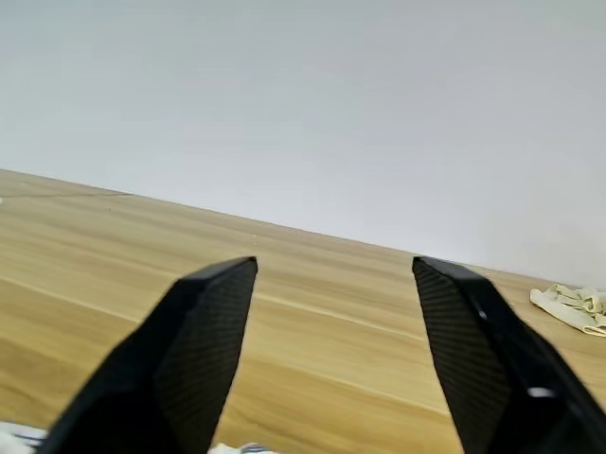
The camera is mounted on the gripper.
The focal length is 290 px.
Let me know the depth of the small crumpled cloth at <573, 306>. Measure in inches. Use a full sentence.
Seen from the camera, the small crumpled cloth at <573, 306> lies at a depth of 18.7 in.

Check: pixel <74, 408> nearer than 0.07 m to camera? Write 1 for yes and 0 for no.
1

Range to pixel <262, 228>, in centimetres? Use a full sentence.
Looking through the camera, pixel <262, 228> is about 64.5 cm away.

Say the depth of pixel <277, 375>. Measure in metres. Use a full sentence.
From the lens, pixel <277, 375> is about 0.247 m away.

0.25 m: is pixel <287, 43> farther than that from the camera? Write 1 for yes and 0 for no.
1

